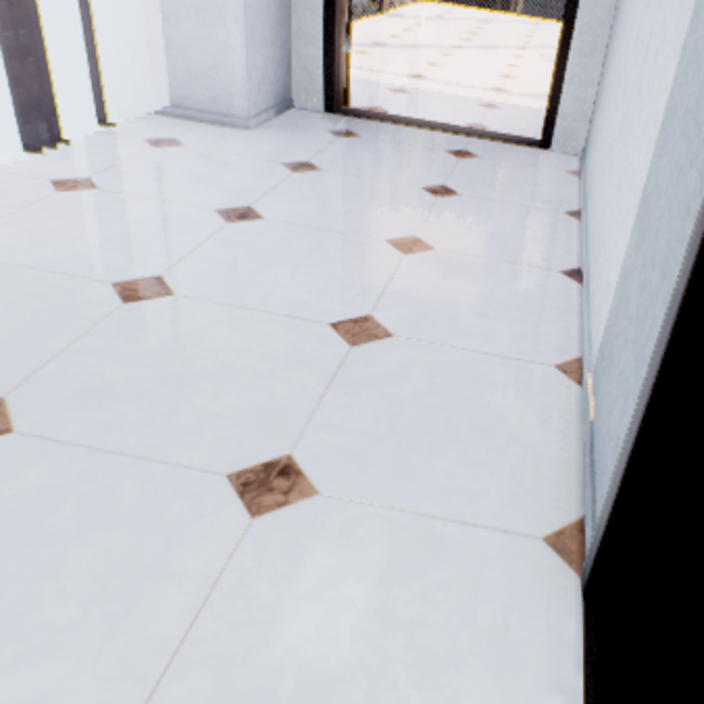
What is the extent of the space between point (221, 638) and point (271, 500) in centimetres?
35

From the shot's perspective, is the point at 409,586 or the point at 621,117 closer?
the point at 409,586

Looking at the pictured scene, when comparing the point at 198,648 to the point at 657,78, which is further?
the point at 657,78

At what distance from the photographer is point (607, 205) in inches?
92.2

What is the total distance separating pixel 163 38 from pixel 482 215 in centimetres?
216

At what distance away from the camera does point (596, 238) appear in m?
2.48

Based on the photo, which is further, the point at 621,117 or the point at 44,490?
the point at 621,117

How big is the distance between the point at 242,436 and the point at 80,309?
828mm

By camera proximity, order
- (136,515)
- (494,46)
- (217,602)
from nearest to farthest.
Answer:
1. (217,602)
2. (136,515)
3. (494,46)

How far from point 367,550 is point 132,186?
91.6 inches

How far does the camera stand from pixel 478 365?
206 cm

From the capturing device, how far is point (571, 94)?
13.4 ft

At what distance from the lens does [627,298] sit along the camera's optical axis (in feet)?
5.08

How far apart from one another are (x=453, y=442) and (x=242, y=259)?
49.2 inches

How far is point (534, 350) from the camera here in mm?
2150

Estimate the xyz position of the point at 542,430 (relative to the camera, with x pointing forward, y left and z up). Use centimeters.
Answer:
(180, -54, -22)

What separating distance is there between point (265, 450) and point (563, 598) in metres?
0.79

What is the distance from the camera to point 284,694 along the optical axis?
118 cm

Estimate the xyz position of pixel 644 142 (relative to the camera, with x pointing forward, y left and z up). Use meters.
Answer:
(1.73, -0.81, 0.58)

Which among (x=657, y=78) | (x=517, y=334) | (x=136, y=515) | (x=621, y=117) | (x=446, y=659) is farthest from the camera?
(x=621, y=117)

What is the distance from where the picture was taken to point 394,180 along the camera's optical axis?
11.6 ft

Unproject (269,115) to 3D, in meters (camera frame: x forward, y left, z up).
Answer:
(4.34, 0.48, 1.48)

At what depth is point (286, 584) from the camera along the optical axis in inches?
54.1
